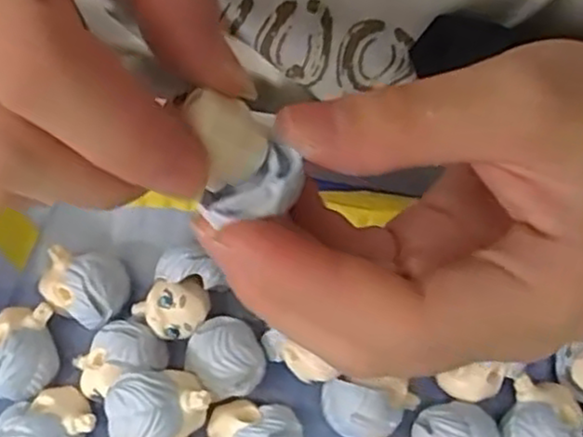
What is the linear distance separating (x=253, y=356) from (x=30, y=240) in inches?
3.48

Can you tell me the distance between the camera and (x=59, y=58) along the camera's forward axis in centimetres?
11.2

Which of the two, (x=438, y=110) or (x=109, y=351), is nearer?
(x=438, y=110)

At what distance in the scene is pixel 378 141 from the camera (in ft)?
0.50

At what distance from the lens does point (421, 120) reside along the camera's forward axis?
15.3 cm

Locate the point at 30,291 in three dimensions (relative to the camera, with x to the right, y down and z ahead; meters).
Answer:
(-0.089, 0.025, 0.240)

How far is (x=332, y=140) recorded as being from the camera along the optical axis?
0.500 feet

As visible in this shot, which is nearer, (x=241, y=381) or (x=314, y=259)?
(x=314, y=259)

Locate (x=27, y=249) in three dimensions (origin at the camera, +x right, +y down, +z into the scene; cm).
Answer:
(-9.1, 1.1, 24.0)

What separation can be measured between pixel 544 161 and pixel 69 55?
10.2 cm

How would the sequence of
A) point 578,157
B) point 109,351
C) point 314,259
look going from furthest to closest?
1. point 109,351
2. point 578,157
3. point 314,259

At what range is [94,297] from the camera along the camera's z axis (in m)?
0.22

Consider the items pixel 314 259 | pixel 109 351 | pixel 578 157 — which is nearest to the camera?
pixel 314 259

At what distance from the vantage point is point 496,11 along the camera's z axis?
0.24 meters

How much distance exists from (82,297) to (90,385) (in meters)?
0.03

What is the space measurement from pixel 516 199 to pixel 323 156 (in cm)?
4.3

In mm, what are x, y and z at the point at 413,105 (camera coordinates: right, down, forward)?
(26, -24, 153)

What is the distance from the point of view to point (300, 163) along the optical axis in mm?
151

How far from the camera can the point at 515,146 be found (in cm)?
15.8

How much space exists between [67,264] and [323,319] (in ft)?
0.37

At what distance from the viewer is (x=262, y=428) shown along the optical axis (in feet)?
0.69

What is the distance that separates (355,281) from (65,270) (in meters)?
0.12

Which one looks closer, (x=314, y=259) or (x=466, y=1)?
(x=314, y=259)
